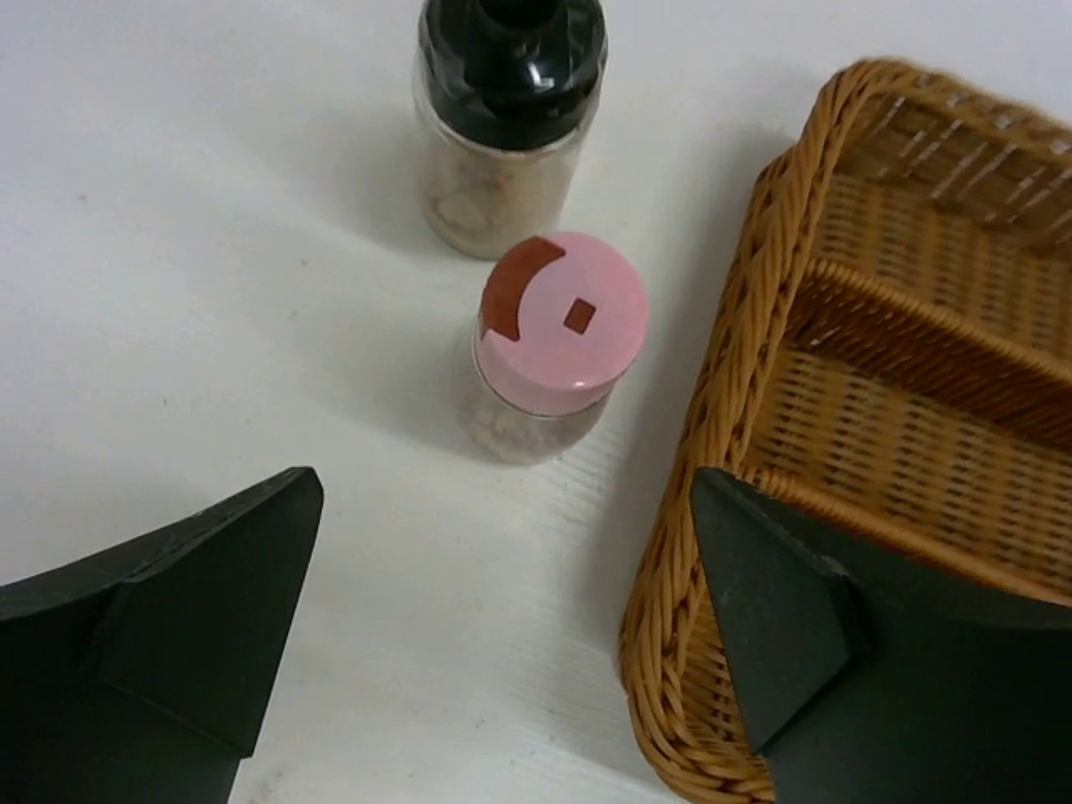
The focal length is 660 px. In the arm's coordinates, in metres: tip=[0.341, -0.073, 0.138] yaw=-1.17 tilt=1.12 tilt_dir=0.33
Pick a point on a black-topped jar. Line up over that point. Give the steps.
Black-topped jar: at (508, 76)
Going straight down, the gripper lands at: (466, 520)
Error right in the image ≈ 0.002 m
Error up in the image ≈ 0.120 m
Image right, in the arm's axes = (cos(yaw), sin(yaw)) = (cos(-1.17), sin(-1.17)) = (0.390, -0.921)
Image up, in the arm's axes = (-sin(yaw), cos(yaw)) = (0.921, 0.390)
Move = error right × image right + error up × image up = 0.002 × (0.390, -0.921) + 0.120 × (0.921, 0.390) = (0.111, 0.045) m
Target = tip + move = (0.341, -0.073) + (0.111, 0.045) = (0.452, -0.028) m
Distance to move = √(0.111² + 0.045²) = 0.120 m
Lined up before moving (within 0.02 m)? 0.120 ≥ 0.02, so no
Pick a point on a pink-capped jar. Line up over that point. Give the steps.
Pink-capped jar: at (560, 330)
Going straight down, the gripper lands at: (466, 520)
Error right in the image ≈ 0.018 m
Error up in the image ≈ 0.045 m
Image right, in the arm's axes = (cos(yaw), sin(yaw)) = (cos(-1.17), sin(-1.17)) = (0.390, -0.921)
Image up, in the arm's axes = (-sin(yaw), cos(yaw)) = (0.921, 0.390)
Move = error right × image right + error up × image up = 0.018 × (0.390, -0.921) + 0.045 × (0.921, 0.390) = (0.048, 0.001) m
Target = tip + move = (0.341, -0.073) + (0.048, 0.001) = (0.389, -0.072) m
Distance to move = √(0.048² + 0.001²) = 0.048 m
Lined up before moving (within 0.02 m)? 0.048 ≥ 0.02, so no
